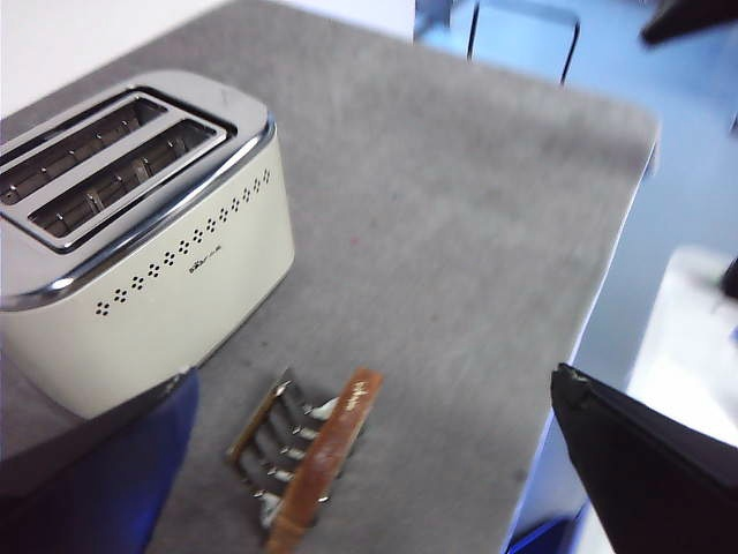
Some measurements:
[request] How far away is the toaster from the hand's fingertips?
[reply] approximately 0.259 metres
